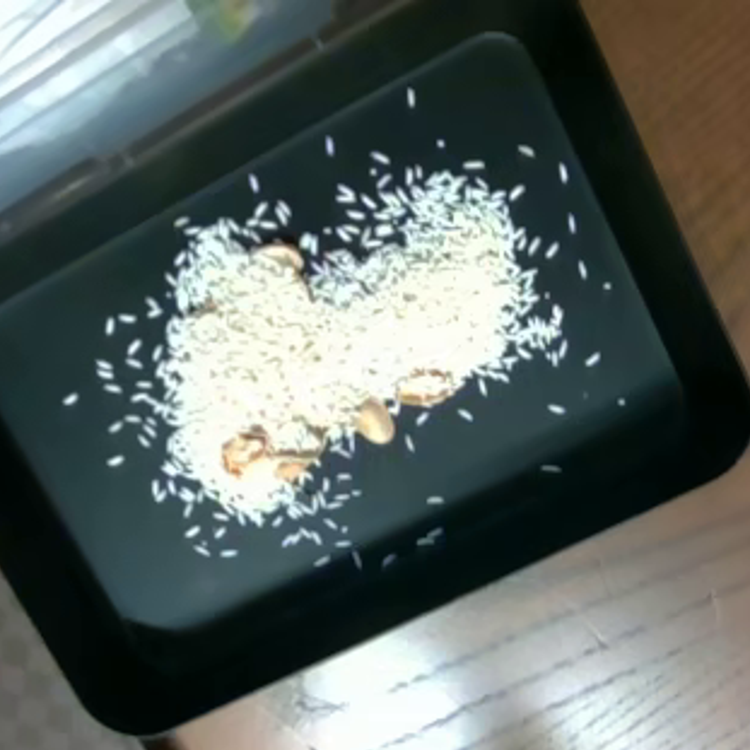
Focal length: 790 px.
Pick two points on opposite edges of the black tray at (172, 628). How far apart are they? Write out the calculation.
Actual size: about 20.1 cm
Edge pixels: (203, 128), (425, 609)
Size in the image = sqrt((425 - 203)^2 + (609 - 128)^2) = 530 px
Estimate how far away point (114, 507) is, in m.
0.324
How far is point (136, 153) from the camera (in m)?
0.295
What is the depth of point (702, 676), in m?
0.325
